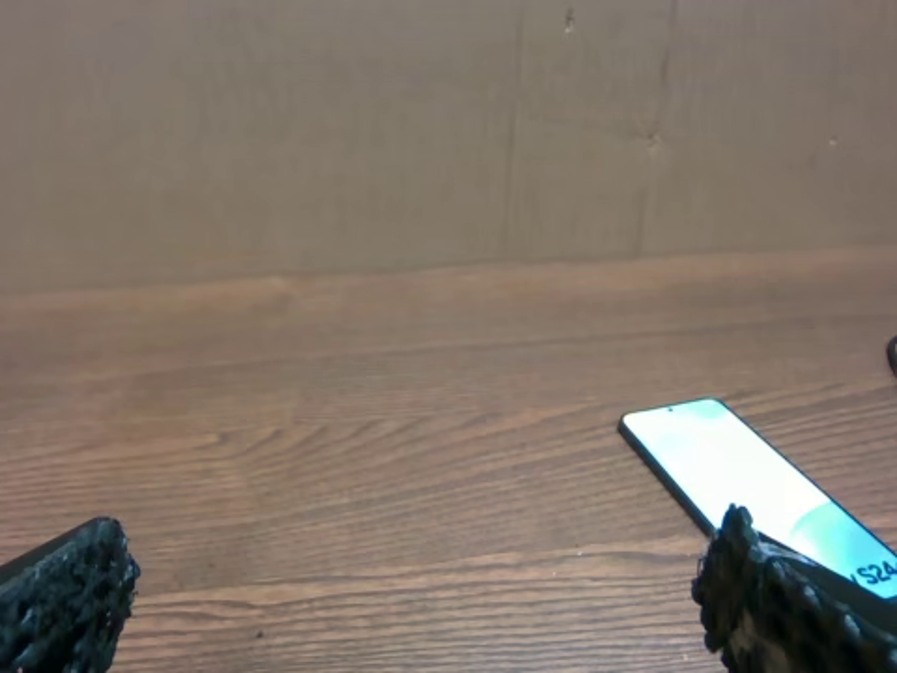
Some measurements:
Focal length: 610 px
> What's the fingertip-to-target distance if the target is the phone?
Options: 57.9 centimetres | 30.8 centimetres
30.8 centimetres
